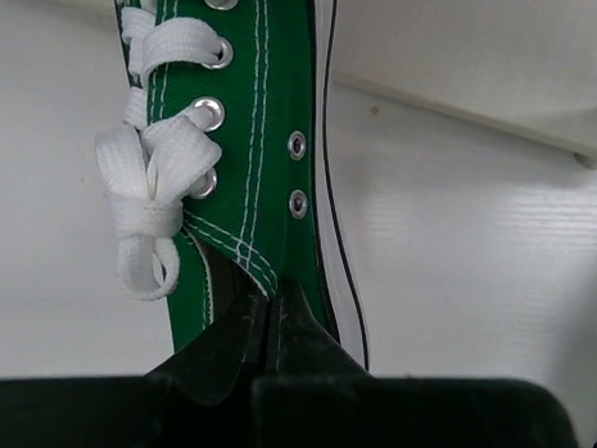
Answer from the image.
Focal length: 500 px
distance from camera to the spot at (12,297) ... 15 inches
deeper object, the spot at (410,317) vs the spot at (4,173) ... the spot at (4,173)
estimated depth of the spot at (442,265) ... 13 inches
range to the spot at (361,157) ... 14 inches
